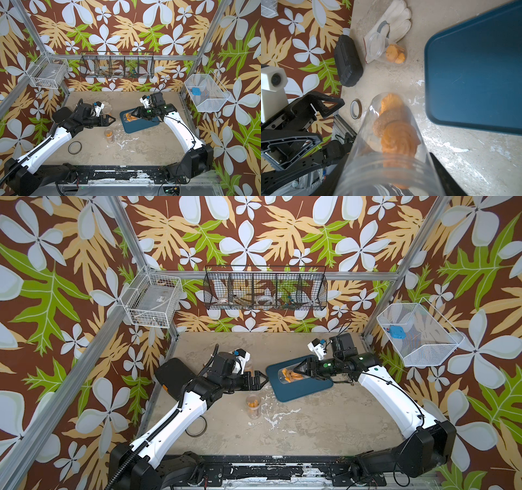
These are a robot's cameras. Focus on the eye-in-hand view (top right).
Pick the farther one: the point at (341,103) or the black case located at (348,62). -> the black case located at (348,62)
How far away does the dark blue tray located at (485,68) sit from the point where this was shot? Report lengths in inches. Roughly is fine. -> approximately 9 in
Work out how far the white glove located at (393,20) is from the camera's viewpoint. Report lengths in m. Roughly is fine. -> approximately 0.39 m
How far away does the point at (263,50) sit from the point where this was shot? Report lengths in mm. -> approximately 449 mm
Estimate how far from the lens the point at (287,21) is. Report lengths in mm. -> approximately 481 mm
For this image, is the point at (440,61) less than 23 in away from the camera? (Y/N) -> Y
